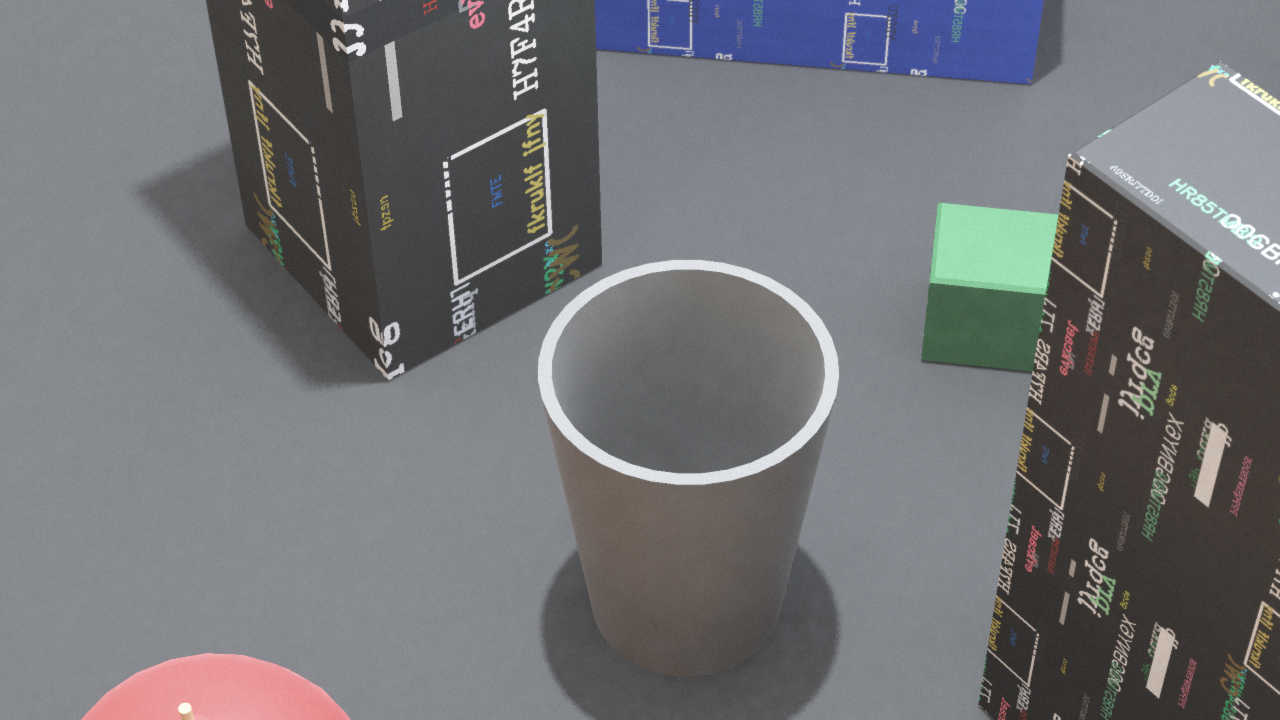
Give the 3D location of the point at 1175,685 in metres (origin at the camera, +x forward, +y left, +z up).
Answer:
(0.510, -0.109, -0.067)

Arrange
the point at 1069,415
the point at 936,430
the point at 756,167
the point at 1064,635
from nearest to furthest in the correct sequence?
the point at 1069,415, the point at 1064,635, the point at 936,430, the point at 756,167

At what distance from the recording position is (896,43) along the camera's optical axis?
722mm

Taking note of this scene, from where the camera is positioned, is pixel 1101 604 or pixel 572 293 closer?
pixel 1101 604

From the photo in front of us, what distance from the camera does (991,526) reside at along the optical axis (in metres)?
0.62

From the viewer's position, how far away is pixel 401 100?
0.59 metres

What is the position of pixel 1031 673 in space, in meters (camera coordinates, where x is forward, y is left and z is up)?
(0.555, -0.087, -0.070)

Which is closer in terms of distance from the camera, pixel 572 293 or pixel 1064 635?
pixel 1064 635

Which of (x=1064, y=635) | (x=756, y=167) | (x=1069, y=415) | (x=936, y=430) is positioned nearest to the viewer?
(x=1069, y=415)

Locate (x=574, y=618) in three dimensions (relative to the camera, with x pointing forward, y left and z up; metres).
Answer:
(0.601, 0.016, -0.062)

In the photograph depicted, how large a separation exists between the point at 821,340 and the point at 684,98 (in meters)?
0.19

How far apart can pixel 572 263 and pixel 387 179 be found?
82mm

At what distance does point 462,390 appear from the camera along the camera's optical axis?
0.65 m

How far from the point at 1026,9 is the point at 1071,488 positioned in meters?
0.24

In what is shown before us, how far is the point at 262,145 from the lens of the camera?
2.123 feet

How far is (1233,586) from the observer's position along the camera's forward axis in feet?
1.56

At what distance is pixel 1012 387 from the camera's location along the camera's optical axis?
65.0cm

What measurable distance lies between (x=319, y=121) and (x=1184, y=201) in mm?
239

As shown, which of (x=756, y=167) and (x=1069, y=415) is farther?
(x=756, y=167)

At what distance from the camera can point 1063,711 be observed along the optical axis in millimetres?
552

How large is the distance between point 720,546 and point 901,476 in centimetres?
10.0

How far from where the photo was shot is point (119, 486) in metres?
0.63

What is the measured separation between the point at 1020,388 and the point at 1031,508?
0.430ft
